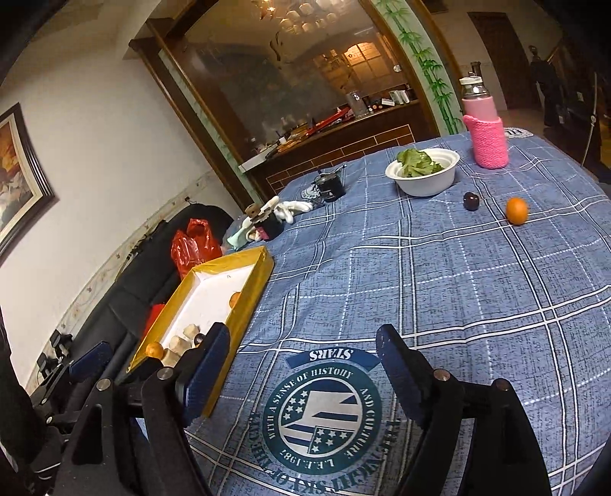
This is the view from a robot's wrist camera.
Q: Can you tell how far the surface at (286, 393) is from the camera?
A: ~22.0 centimeters
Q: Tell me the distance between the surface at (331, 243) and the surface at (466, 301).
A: ~24.6 centimeters
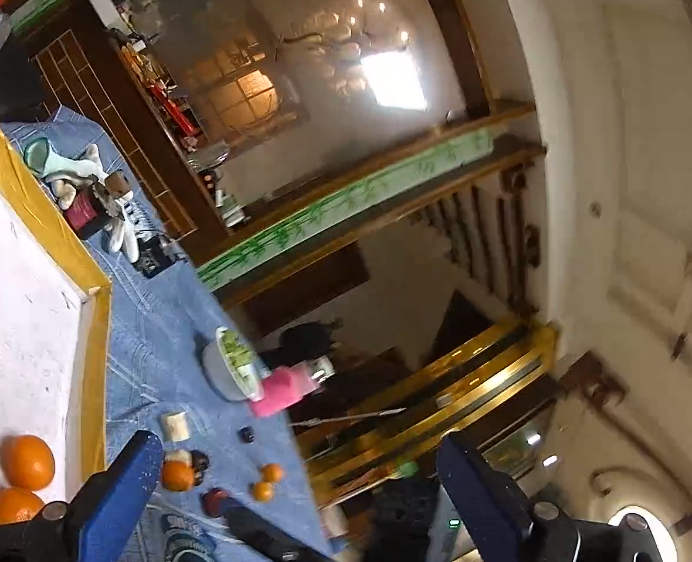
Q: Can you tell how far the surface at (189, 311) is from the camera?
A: ~63.4 centimeters
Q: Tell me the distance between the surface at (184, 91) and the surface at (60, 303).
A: ~126.3 centimeters
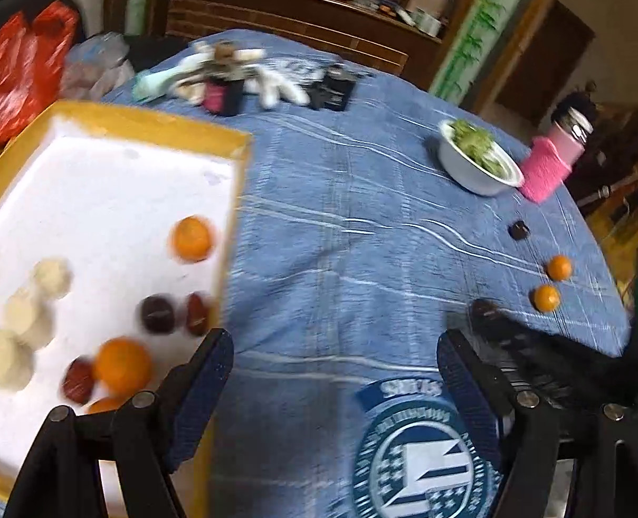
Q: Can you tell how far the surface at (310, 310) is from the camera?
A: ~23.4 centimeters
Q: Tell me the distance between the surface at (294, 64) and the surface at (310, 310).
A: ~48.4 centimeters
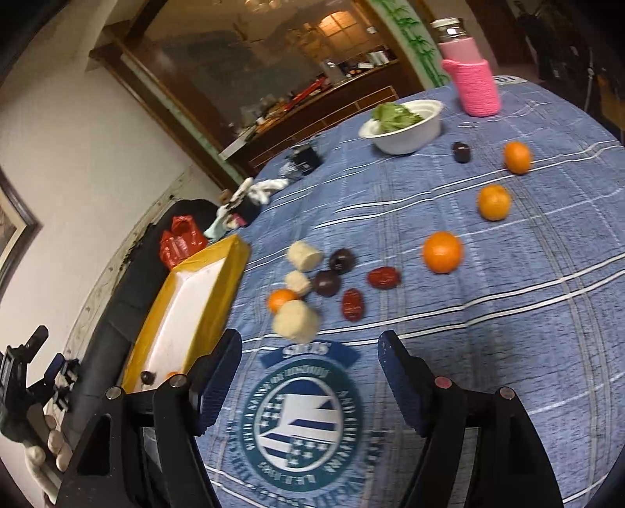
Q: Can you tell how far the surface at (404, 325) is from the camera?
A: ~17.1 centimeters
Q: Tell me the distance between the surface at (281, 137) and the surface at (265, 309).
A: ~121.3 centimeters
